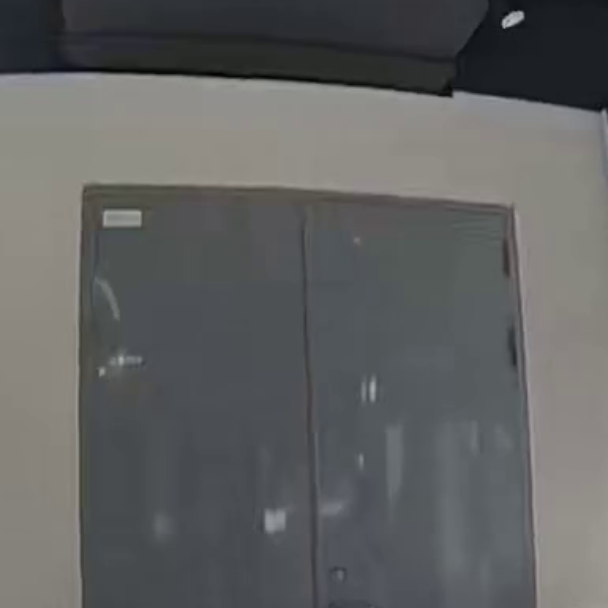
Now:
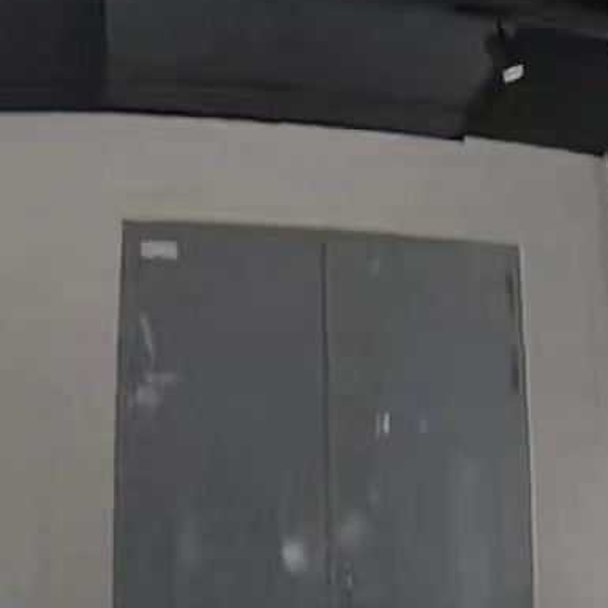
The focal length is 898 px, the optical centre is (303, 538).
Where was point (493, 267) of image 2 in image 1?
[486, 231]
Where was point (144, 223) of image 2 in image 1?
[106, 190]
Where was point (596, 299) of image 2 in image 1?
[596, 264]
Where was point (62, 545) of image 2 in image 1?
[25, 545]
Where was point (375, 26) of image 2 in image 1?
out of view
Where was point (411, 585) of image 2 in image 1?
[405, 576]
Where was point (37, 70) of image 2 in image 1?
out of view
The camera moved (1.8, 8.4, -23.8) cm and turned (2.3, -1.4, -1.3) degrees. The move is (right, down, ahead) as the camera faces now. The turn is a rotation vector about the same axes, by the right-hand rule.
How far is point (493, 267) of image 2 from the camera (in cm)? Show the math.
Same point in image 1: (486, 231)
Lens distortion: too large to triangulate
Estimated depth ≈ 319.4 cm
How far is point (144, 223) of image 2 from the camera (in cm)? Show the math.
Same point in image 1: (106, 190)
Lens distortion: too large to triangulate
Estimated depth ≈ 298.8 cm
